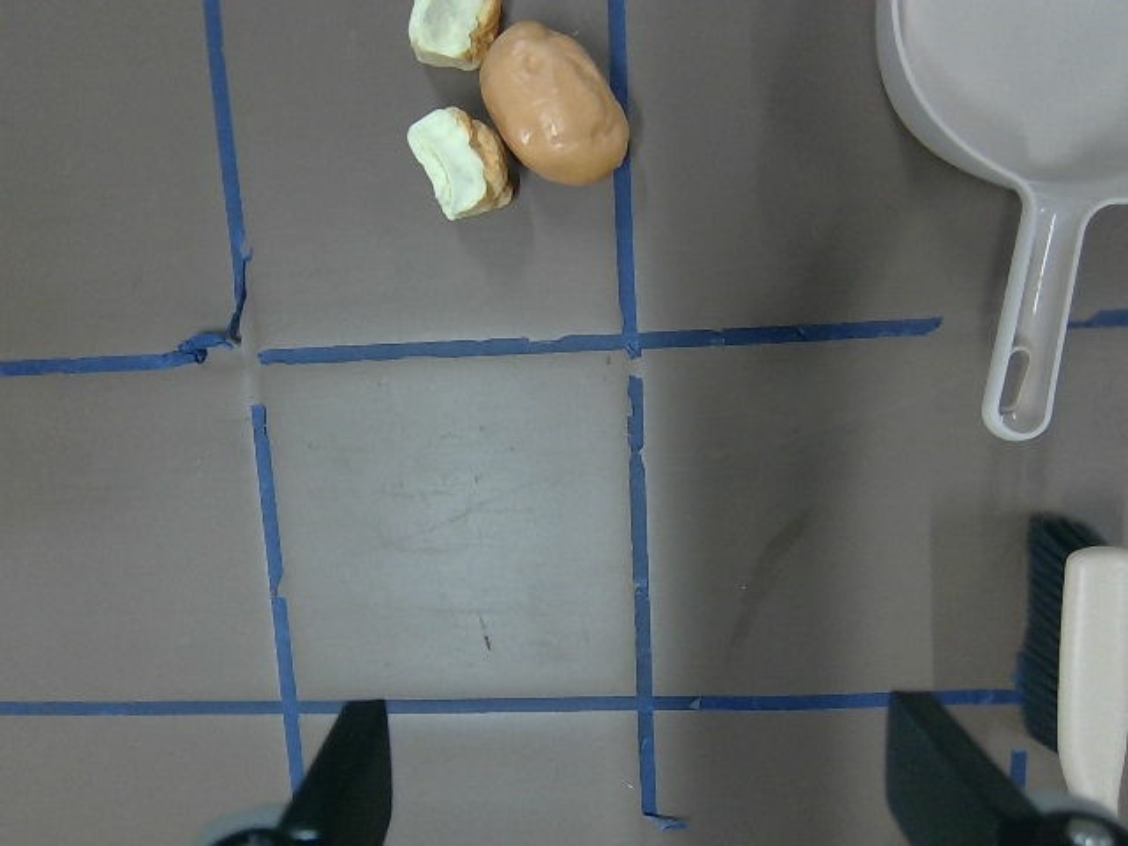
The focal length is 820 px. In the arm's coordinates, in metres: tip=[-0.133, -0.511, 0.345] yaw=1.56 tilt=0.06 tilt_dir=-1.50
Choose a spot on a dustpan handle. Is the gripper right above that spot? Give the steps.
Dustpan handle: at (1051, 230)
Spot straight below the gripper: (629, 451)
Gap right in the picture ≈ 0.215 m
Gap up in the picture ≈ 0.122 m
Picture right, in the arm's axes = (cos(yaw), sin(yaw)) = (cos(1.56), sin(1.56)) = (0.011, 1.000)
Picture up, in the arm's axes = (-sin(yaw), cos(yaw)) = (-1.000, 0.011)
Move = gap right × picture right + gap up × picture up = 0.215 × (0.011, 1.000) + 0.122 × (-1.000, 0.011) = (-0.120, 0.216) m
Target = tip + move = (-0.133, -0.511) + (-0.120, 0.216) = (-0.253, -0.295) m
Length of the move = √((-0.120)² + 0.216²) = 0.247 m
Lined up (within 0.02 m)? 0.247 ≥ 0.02, so no
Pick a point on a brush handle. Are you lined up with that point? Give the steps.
Brush handle: at (1095, 594)
Spot straight below the gripper: (629, 451)
Gap right in the picture ≈ 0.258 m
Gap up in the picture ≈ -0.075 m
Picture right, in the arm's axes = (cos(yaw), sin(yaw)) = (cos(1.56), sin(1.56)) = (0.011, 1.000)
Picture up, in the arm's axes = (-sin(yaw), cos(yaw)) = (-1.000, 0.011)
Move = gap right × picture right + gap up × picture up = 0.258 × (0.011, 1.000) + (-0.075) × (-1.000, 0.011) = (0.078, 0.257) m
Target = tip + move = (-0.133, -0.511) + (0.078, 0.257) = (-0.055, -0.254) m
Length of the move = √(0.078² + 0.257²) = 0.269 m
Lined up (within 0.02 m)? 0.269 ≥ 0.02, so no
